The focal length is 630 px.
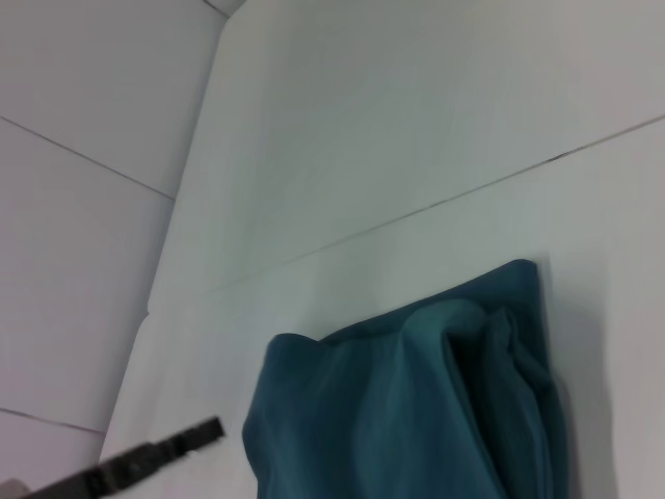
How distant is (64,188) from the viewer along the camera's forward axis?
92.6 centimetres

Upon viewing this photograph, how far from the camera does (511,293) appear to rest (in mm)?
423

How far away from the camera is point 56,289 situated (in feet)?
2.94

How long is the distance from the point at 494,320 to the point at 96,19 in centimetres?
87.2

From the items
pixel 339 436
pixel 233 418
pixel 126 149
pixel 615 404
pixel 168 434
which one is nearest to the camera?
pixel 615 404

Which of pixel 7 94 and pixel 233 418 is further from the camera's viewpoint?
pixel 7 94

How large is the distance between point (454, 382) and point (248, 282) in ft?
1.31

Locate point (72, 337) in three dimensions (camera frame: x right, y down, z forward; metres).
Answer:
(-0.379, 0.122, 0.901)

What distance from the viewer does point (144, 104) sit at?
3.382ft

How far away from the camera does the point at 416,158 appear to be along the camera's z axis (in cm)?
56.6

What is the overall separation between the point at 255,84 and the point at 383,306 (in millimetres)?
537

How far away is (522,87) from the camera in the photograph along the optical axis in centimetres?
49.5

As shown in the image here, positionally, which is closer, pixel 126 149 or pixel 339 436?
pixel 339 436

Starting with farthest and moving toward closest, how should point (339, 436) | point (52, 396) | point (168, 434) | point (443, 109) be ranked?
point (52, 396)
point (168, 434)
point (443, 109)
point (339, 436)

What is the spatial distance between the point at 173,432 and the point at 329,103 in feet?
1.39

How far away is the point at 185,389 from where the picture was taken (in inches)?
29.49

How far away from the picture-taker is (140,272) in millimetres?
977

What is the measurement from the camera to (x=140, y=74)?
3.392 feet

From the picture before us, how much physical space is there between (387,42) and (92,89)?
52.0 centimetres

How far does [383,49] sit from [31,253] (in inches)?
22.03

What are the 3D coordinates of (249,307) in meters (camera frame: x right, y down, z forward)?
(-0.100, 0.062, 0.702)

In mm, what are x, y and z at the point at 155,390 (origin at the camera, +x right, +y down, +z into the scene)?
(-236, 179, 814)

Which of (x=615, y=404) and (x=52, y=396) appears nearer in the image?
(x=615, y=404)
